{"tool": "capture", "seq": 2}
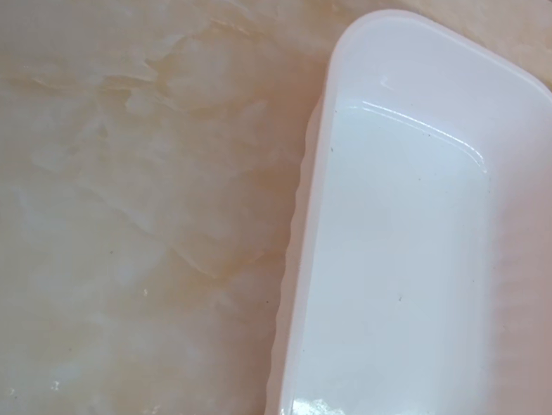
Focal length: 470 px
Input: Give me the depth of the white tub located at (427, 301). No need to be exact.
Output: Estimated at 11 in.
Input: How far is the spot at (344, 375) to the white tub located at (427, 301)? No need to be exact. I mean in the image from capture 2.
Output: approx 3 in
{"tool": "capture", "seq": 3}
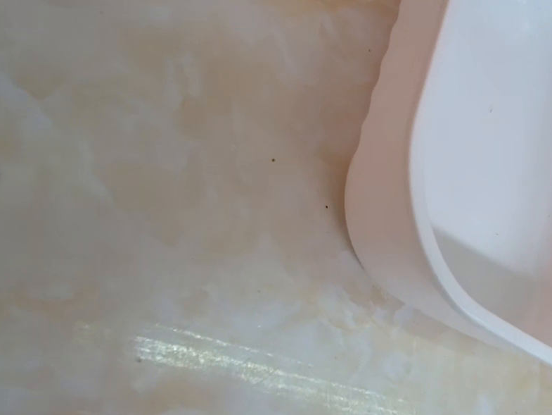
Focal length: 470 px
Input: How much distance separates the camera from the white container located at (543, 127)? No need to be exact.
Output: It's about 10 in away.
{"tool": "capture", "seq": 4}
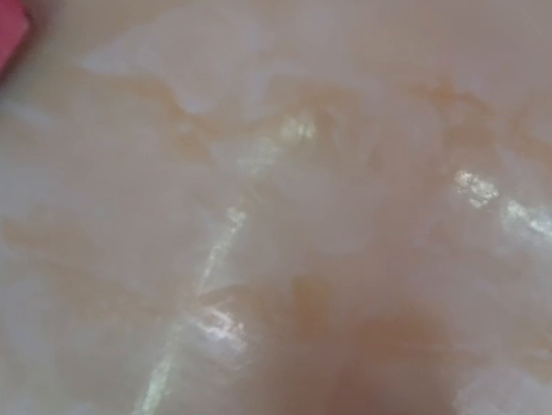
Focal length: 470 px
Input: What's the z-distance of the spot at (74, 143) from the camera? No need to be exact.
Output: About 4 in.
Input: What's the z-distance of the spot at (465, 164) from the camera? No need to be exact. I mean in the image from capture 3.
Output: 9 in.
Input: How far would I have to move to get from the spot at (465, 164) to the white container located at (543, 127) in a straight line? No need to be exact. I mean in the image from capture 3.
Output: It comes to 3 in.
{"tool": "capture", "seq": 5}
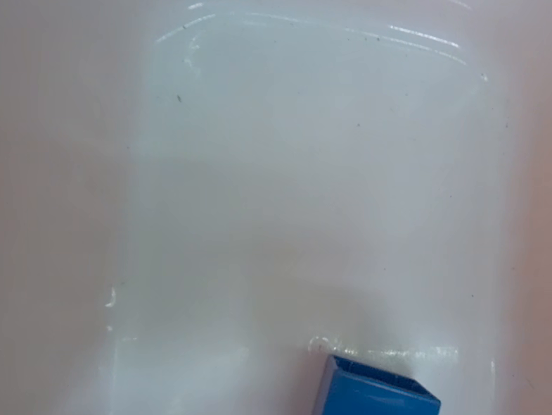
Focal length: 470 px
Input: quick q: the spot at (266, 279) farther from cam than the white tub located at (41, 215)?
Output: yes
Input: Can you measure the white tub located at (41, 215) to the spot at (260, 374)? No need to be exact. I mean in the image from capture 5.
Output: I get 3 in.
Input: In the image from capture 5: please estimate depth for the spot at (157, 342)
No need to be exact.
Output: That's 6 in.
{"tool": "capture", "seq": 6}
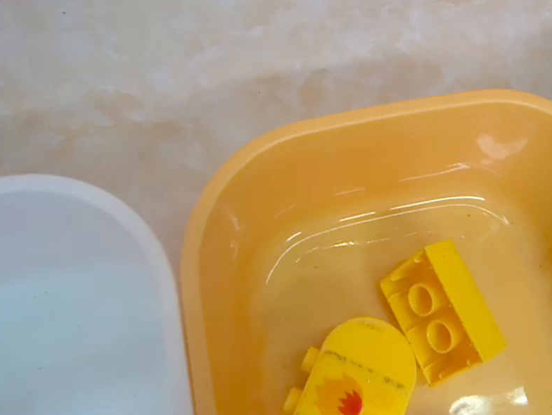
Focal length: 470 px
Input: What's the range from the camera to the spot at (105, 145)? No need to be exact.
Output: Somewhere near 10 in.
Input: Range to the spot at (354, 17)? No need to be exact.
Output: 11 in.
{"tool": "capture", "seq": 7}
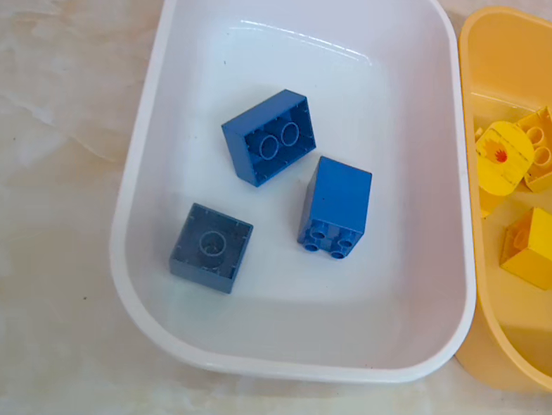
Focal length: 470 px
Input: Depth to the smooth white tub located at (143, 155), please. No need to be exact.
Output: Roughly 9 in from the viewpoint.
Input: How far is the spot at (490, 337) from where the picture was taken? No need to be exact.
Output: Maybe 8 in.
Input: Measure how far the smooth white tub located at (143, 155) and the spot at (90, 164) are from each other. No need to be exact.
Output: Estimated: 3 in.
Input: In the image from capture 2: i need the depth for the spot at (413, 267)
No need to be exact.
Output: Approximately 11 in.
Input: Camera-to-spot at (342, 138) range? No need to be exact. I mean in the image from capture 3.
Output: 8 in.
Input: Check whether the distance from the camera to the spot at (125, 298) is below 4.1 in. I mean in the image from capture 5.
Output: no
